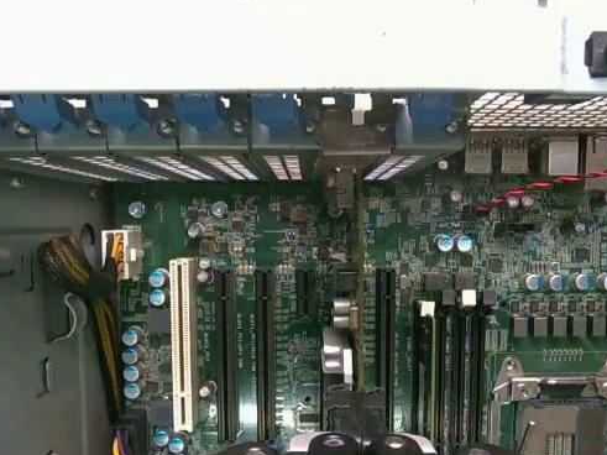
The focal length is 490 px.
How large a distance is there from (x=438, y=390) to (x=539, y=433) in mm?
61

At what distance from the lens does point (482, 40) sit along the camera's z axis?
0.325 ft

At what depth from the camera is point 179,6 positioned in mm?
100

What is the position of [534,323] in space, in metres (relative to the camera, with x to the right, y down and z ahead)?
(0.119, 0.049, 0.242)

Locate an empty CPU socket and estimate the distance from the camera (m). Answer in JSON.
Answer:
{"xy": [561, 388], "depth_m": 0.246}

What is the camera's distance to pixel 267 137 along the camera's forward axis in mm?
140

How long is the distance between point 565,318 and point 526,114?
0.381 ft

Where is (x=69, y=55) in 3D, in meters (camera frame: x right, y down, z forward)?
(-0.046, -0.034, 0.100)

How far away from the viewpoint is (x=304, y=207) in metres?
0.251

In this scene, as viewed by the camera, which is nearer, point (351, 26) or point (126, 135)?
point (351, 26)

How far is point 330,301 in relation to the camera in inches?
9.87

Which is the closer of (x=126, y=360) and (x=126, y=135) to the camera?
(x=126, y=135)

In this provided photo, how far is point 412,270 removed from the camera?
250mm

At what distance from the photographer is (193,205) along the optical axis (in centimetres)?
25.2

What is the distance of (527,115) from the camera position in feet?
0.623

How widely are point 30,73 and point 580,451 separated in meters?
0.292

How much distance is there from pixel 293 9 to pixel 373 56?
1.8 centimetres

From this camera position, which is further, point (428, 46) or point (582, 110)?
point (582, 110)
